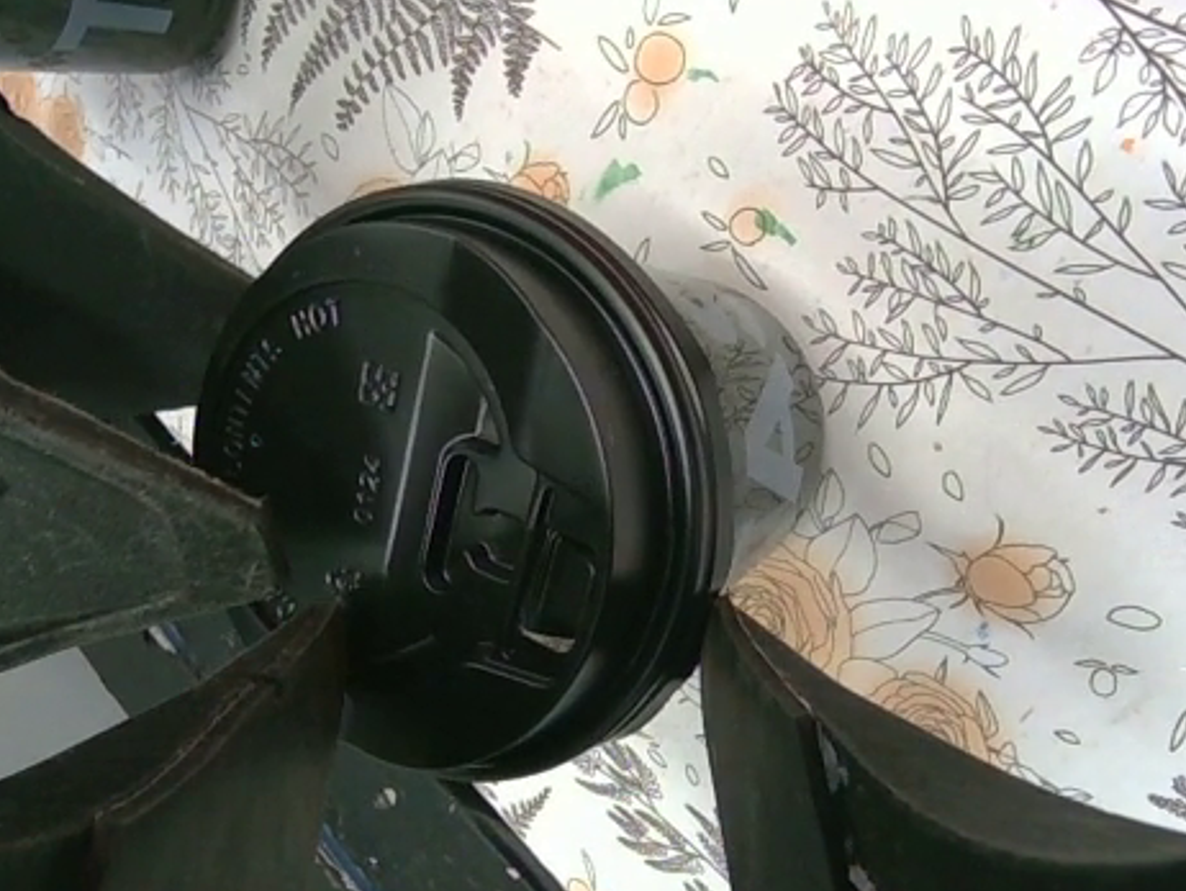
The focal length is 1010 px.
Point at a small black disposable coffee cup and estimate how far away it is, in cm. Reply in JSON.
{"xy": [514, 442], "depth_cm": 12.7}
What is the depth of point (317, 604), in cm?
14.3
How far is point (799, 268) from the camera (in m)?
0.211
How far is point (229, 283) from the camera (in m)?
0.199
